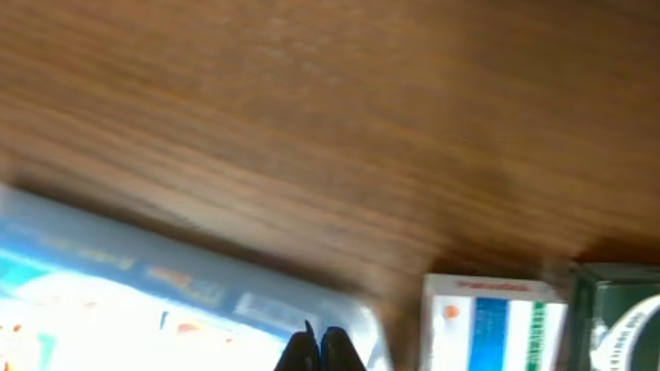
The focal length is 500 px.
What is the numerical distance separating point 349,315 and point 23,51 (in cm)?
18.6

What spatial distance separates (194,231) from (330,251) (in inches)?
2.46

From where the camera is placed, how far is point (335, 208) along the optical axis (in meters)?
0.219

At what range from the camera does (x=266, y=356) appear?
7.90 inches

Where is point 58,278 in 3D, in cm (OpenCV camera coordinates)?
(-11.0, 3.8, 19.8)

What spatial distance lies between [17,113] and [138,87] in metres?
0.059

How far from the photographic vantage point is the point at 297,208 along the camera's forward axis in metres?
0.220

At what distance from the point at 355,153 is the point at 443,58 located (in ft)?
0.176

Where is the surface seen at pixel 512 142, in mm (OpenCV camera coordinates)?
(77, -18, 210)

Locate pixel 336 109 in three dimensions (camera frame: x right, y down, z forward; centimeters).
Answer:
(0.3, -3.2, 21.2)

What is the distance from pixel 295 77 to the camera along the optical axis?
21.0cm

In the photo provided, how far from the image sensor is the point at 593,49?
0.663ft

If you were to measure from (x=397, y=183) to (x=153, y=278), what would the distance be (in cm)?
11.1

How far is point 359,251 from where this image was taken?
22.2cm

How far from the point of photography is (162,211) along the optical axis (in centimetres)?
22.4

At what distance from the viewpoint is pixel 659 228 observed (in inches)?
8.39

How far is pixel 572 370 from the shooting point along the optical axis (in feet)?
0.711

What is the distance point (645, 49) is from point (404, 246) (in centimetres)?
12.6
